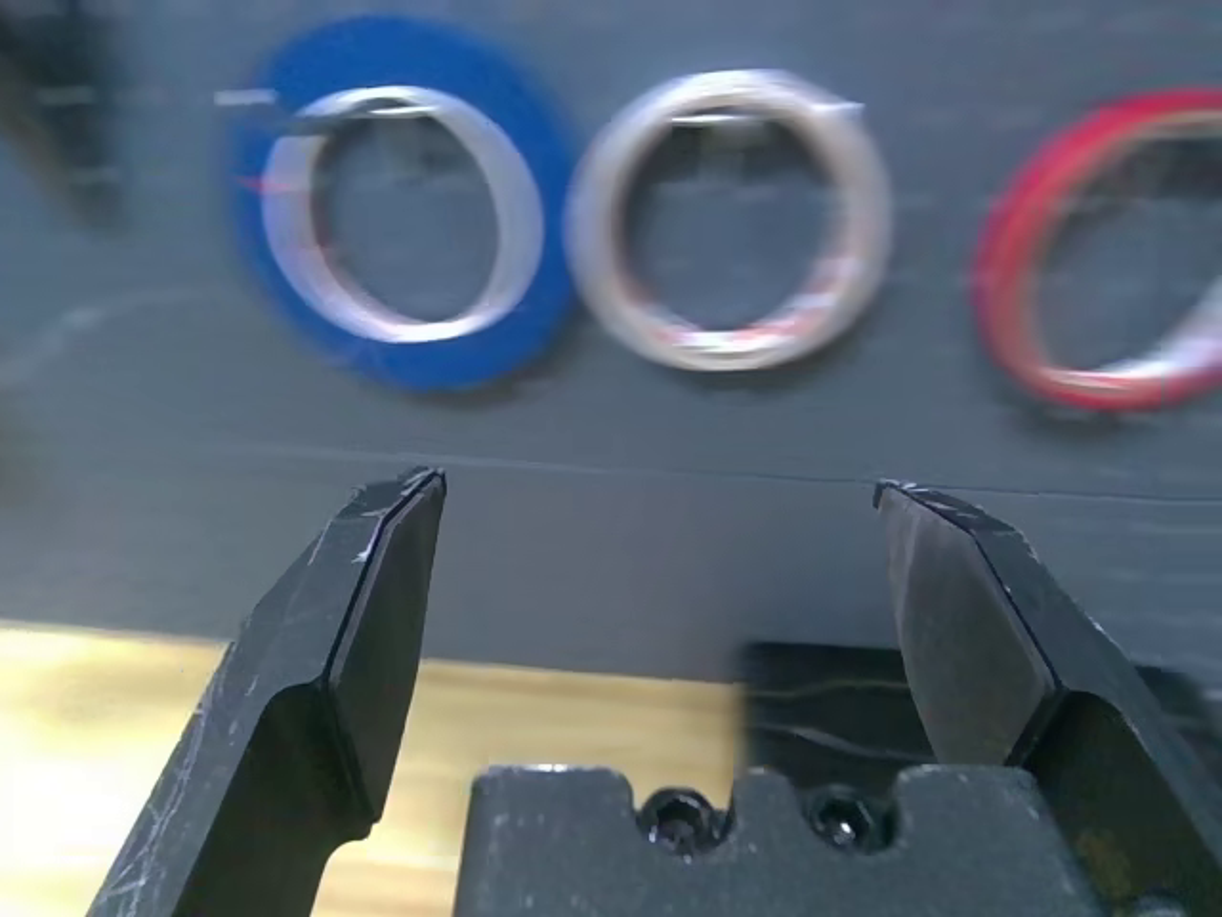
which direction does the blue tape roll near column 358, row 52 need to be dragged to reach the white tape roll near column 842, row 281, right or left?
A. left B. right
B.

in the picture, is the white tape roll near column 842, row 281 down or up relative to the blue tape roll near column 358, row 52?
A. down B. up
A.

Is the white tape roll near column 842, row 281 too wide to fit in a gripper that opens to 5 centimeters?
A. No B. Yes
B.

